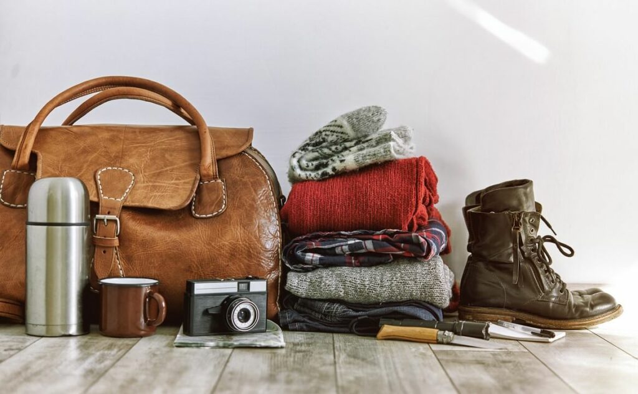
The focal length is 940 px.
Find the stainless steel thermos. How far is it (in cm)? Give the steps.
Pixel: (57, 257)
Edge pixels: (54, 336), (59, 177)
Span in the image = √((59 - 54)² + (336 - 177)²) = 159 px
Actual span ≈ 22.0 cm
Distance = focal length · actual span / span in the image = 940 · 22.0 / 159 = 130.1 cm
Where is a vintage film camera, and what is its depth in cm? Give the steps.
Pixel: (224, 307)
Edge pixels: (184, 310), (265, 303)
Span in the image = √((265 - 184)² + (310 - 303)²) = 81 px
Actual span ≈ 11.3 cm
Distance = focal length · actual span / span in the image = 940 · 11.3 / 81 = 131.1 cm
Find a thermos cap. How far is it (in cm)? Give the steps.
Pixel: (58, 202)
Edge pixels: (27, 201), (88, 202)
Span in the image = √((88 - 27)² + (202 - 201)²) = 61 px
Actual span ≈ 8.5 cm
Distance = focal length · actual span / span in the image = 940 · 8.5 / 61 = 131.0 cm
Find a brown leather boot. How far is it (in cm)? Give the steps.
Pixel: (520, 265)
Edge pixels: (468, 196), (569, 327)
Span in the image = √((569 - 468)² + (327 - 196)²) = 165 px
Actual span ≈ 26.1 cm
Distance = focal length · actual span / span in the image = 940 · 26.1 / 165 = 148.7 cm
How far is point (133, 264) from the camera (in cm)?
138.3
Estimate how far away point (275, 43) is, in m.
1.687
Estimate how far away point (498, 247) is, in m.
1.473
